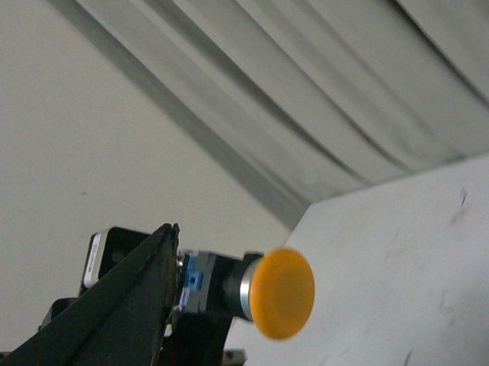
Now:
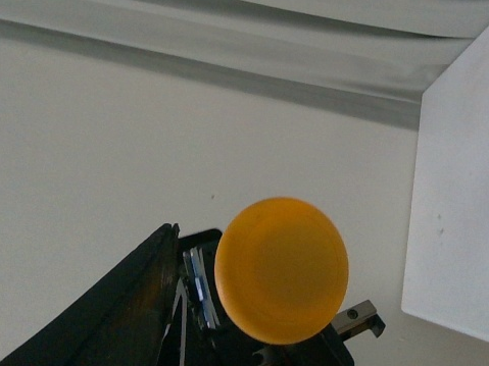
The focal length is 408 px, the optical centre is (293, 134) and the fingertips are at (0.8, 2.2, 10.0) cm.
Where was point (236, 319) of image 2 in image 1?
[256, 316]
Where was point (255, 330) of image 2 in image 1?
[265, 328]
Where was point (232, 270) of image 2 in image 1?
[264, 285]
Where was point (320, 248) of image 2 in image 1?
[307, 291]
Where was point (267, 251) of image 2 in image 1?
[284, 281]
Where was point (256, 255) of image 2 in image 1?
[279, 281]
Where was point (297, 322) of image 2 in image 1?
[287, 329]
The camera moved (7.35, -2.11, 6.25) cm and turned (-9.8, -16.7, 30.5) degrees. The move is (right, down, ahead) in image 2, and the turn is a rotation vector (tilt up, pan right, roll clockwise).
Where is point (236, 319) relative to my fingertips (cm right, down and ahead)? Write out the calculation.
In image 1: (256, 316)
Lens distortion: small
Without the rotation = (256, 316) rotated by (9.8, 16.7, -30.5) degrees = (449, 209)
Disparity in x = 449 - 236 = 213 px
Pixels from centre = 449 - 293 = 156 px
Depth = (focal length * move right - pixels from centre * move ahead) / disparity = (408 * 7.35 - 156 * 6.25) / 213 = (2998.8 - 975) / 213 = 2023.8 / 213 = 9.5 cm
Right of the camera = (x - centre x) * depth / focal length = (236 - 293) * 9.5 / 408 = -1.3 cm
Down from the camera = (y - centre y) * depth / focal length = (319 - 134) * 9.5 / 408 = 4.3 cm
From the fingertips = (right, down, depth) - fingertips = (-1.3, 4.3, 9.5) - (0.8, 2.2, 10.0) = (-2.1, 2.1, -0.5) cm
Between the fingers? maybe
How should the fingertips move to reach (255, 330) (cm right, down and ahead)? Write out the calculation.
In image 1: (265, 328)
Lens distortion: small
Without the rotation = (265, 328) rotated by (9.8, 16.7, -30.5) degrees = (463, 216)
Disparity in x = 463 - 255 = 208 px
Pixels from centre = 463 - 293 = 170 px
Depth = (focal length * move right - pixels from centre * move ahead) / disparity = (408 * 7.35 - 170 * 6.25) / 208 = (2998.8 - 1062.5) / 208 = 1936.3 / 208 = 9.3 cm
Right of the camera = (x - centre x) * depth / focal length = (255 - 293) * 9.3 / 408 = -0.9 cm
Down from the camera = (y - centre y) * depth / focal length = (330 - 134) * 9.3 / 408 = 4.5 cm
From the fingertips = (right, down, depth) - fingertips = (-0.9, 4.5, 9.3) - (0.8, 2.2, 10.0) = (-1.7, 2.3, -0.7) cm
Between the fingers? maybe
